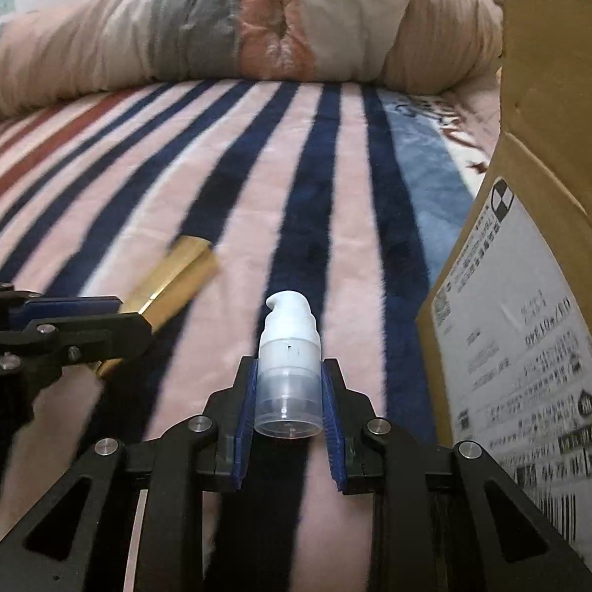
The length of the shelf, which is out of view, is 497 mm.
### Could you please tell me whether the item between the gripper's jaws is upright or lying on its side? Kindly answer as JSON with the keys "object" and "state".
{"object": "pump bottle", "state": "upright"}

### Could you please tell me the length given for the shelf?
The shelf's length is given as 497 mm.

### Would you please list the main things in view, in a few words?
Pump bottle, gripper, gold-coloured object, cardboard box, striped fabric, cushion

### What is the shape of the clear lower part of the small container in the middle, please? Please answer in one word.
Cylindrical

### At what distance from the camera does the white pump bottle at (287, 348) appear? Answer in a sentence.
From the viewpoint of this photo, the white pump bottle at (287, 348) is 11.1 cm away.

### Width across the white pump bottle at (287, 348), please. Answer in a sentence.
In reality, the white pump bottle at (287, 348) is 2.4 cm wide.

